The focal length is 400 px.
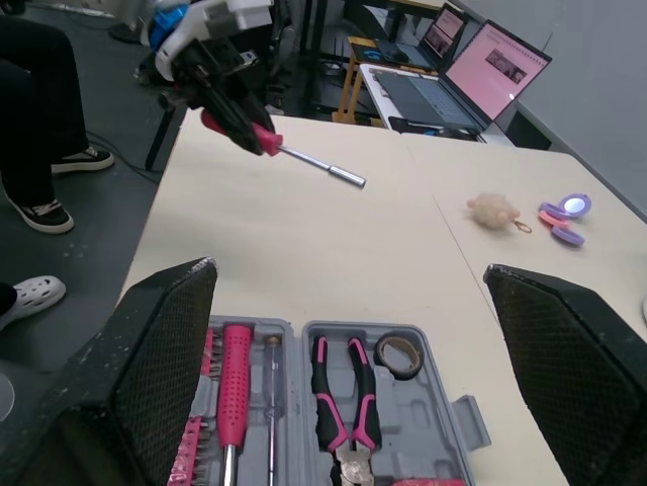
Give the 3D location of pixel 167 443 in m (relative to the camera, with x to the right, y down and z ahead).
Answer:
(-0.028, 0.035, 0.070)

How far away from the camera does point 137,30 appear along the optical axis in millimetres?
350

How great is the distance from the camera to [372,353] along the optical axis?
36.7 cm

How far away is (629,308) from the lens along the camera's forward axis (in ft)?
1.62

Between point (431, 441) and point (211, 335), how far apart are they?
0.20 metres

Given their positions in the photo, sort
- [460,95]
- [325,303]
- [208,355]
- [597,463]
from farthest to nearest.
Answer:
1. [460,95]
2. [325,303]
3. [208,355]
4. [597,463]

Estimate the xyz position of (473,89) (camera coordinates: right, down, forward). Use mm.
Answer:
(413, -439, 1106)

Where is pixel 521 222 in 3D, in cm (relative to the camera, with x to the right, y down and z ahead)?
(28.5, -3.5, 57.8)

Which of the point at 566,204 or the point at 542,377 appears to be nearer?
the point at 542,377

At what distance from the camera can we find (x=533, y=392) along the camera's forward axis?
0.08 metres

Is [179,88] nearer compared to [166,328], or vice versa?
[166,328]

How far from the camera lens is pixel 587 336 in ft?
0.21

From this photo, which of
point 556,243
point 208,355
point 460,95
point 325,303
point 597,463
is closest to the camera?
point 597,463

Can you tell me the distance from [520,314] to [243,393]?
262 mm

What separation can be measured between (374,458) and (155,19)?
399 millimetres

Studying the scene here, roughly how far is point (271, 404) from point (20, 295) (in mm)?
1050

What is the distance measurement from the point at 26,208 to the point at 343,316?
1.30 meters

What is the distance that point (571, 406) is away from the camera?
0.07m

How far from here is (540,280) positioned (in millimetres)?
82

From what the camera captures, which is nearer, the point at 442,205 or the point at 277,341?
the point at 277,341

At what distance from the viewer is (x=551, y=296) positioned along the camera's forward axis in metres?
0.07

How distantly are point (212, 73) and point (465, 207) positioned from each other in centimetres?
42.3

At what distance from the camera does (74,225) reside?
131.9cm
